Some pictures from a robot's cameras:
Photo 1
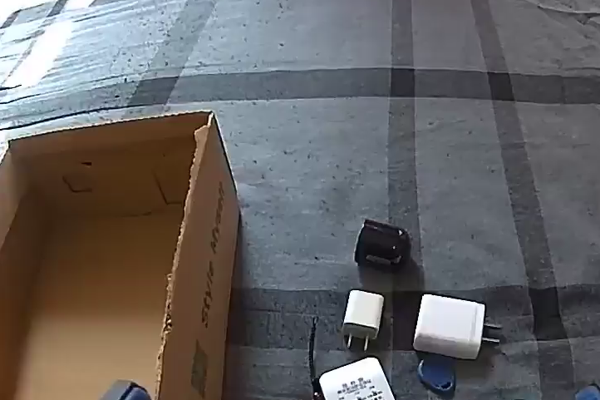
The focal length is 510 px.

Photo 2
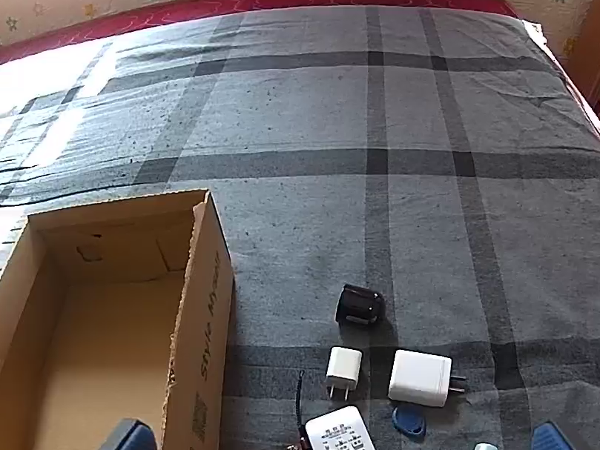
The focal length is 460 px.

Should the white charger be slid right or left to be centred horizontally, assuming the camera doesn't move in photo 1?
Left.
